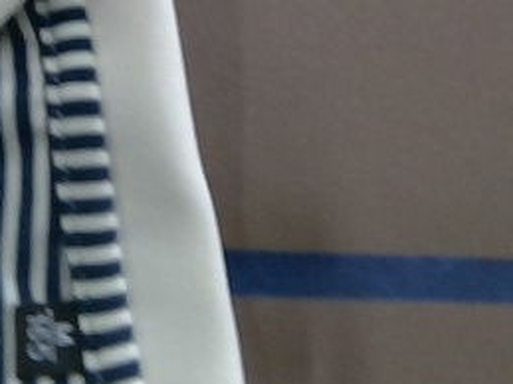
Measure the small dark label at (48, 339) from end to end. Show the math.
Physical size ≈ 1.4 cm
Opposite edges: (46, 303), (50, 374)
Size in pixels = √((50 − 46)² + (374 − 303)²) = 71 px
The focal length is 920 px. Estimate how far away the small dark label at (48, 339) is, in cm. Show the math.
Distance = focal length × physical size ÷ size in pixels = 920 × 1.4 ÷ 71 = 18.1 cm
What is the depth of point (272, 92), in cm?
20.1
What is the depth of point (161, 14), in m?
0.186
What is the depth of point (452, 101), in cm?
20.6
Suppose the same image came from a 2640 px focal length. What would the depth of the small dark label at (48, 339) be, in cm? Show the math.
Distance = focal length × physical size ÷ size in pixels = 2640 × 1.4 ÷ 71 = 52.1 cm
